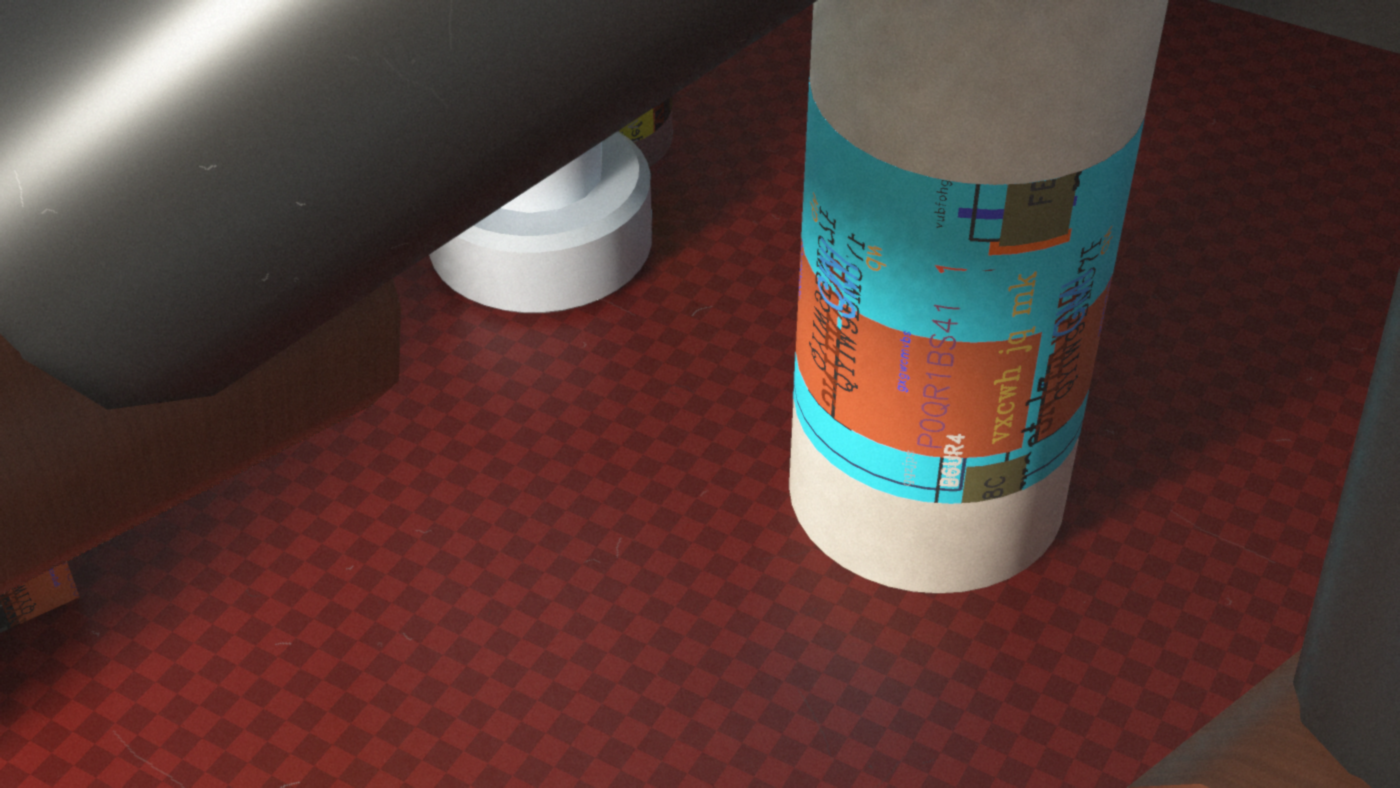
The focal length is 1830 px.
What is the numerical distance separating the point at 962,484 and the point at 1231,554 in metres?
0.10

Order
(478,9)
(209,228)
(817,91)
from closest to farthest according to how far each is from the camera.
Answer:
1. (478,9)
2. (209,228)
3. (817,91)

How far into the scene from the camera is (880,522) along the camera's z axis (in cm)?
54.1

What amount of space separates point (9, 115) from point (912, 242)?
27.4 cm

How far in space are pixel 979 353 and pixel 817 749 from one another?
121mm

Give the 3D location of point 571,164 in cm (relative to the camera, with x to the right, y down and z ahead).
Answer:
(-4.4, -7.9, 62.7)

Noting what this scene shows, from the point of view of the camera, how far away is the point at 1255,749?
30.0cm

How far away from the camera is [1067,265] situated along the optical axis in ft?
1.56

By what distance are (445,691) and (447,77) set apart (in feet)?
1.13

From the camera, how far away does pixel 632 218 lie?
64.0cm

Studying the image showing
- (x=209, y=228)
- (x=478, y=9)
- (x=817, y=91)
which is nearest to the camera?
(x=478, y=9)

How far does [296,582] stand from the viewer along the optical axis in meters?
0.56

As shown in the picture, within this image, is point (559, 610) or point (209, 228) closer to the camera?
point (209, 228)

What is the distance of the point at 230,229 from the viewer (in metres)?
0.23

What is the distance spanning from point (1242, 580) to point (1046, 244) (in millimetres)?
155

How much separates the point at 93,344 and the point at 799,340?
0.31 metres

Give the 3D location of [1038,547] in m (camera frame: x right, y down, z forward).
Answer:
(0.104, 0.047, 0.562)

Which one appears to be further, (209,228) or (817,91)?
(817,91)

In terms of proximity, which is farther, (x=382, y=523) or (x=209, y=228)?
(x=382, y=523)

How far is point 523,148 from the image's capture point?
224 millimetres

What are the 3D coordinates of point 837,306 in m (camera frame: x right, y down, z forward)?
(0.038, -0.024, 0.500)

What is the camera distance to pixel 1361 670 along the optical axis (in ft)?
0.92

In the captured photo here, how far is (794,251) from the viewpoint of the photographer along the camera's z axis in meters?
0.67
